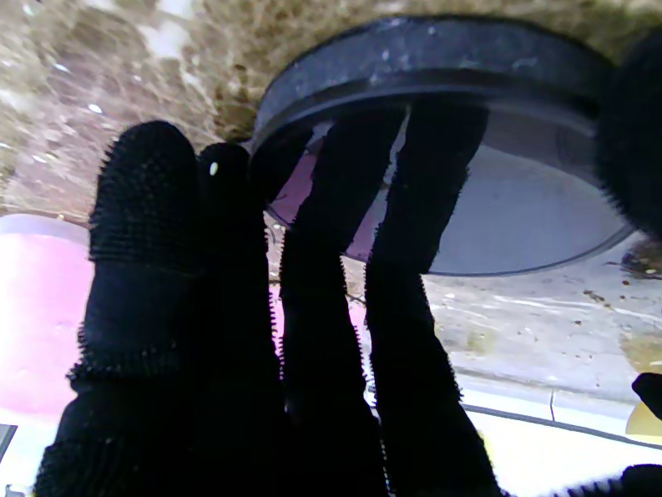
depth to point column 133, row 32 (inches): 3.5
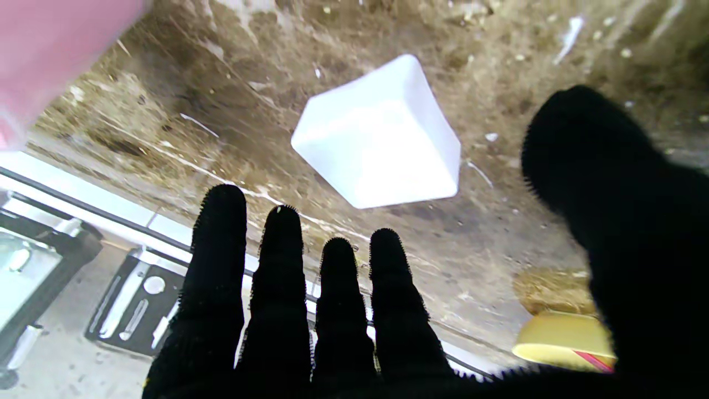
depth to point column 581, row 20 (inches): 3.8
